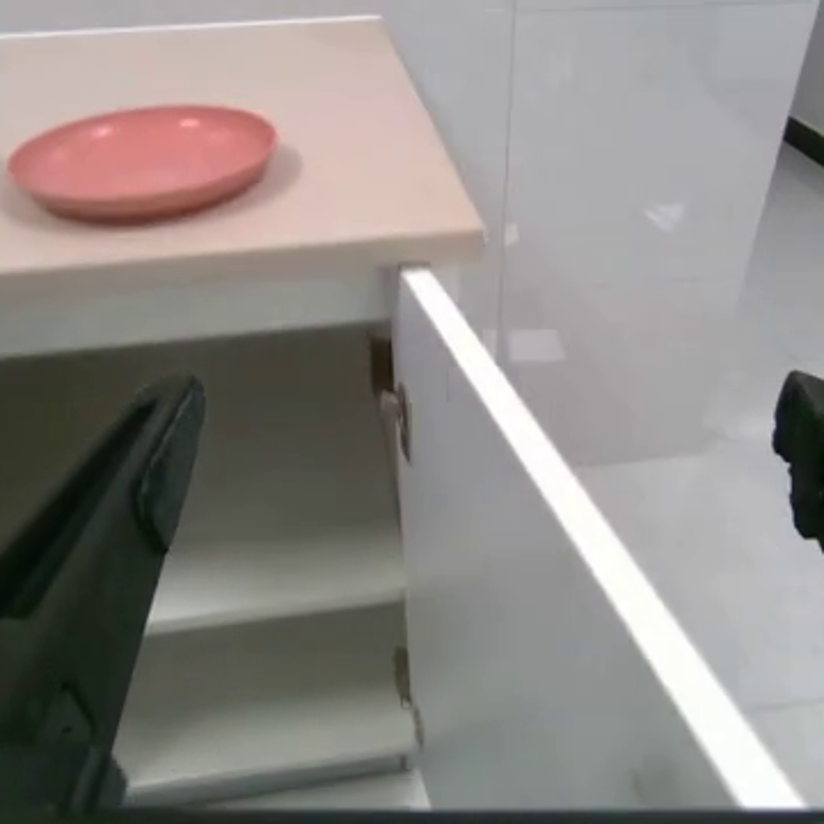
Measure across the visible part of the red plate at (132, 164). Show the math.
True size ≈ 15.7 cm
Edges: (12, 178), (274, 149)
Size in the image = √((274 − 12)² + (178 − 149)²) = 264 px
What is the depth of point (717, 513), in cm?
117.9
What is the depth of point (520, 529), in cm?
32.4
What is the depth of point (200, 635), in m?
0.889
